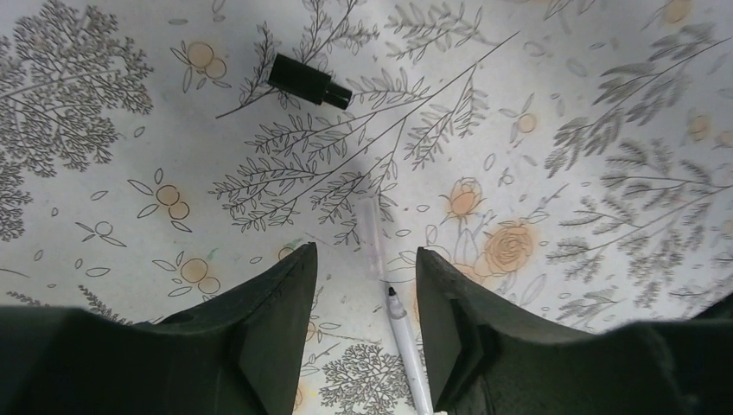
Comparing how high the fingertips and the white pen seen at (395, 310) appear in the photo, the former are higher.
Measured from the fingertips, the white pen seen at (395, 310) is 5.1 cm away.
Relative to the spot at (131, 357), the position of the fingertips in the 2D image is higher.
